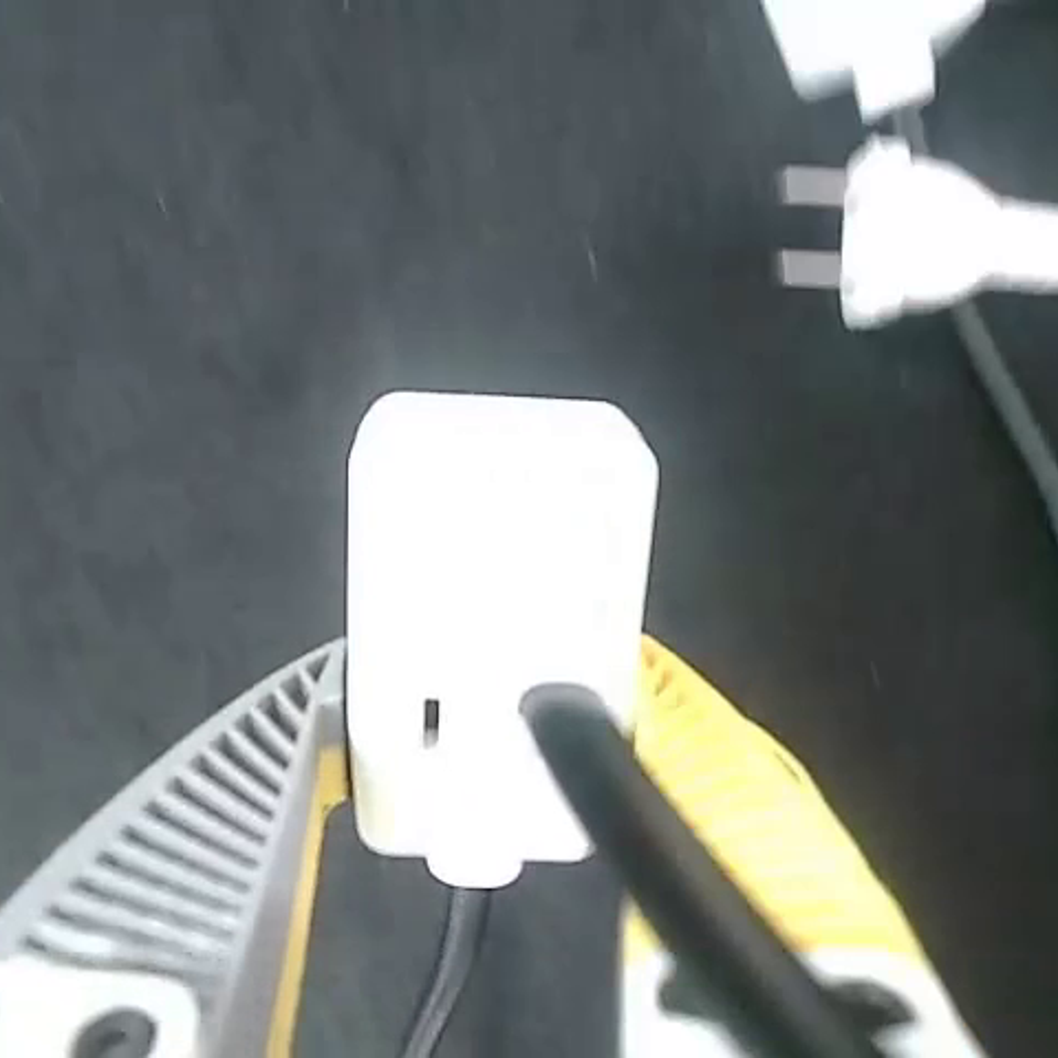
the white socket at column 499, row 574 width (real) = 31 mm.
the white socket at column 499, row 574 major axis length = 55 mm.
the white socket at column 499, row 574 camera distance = 104 mm.
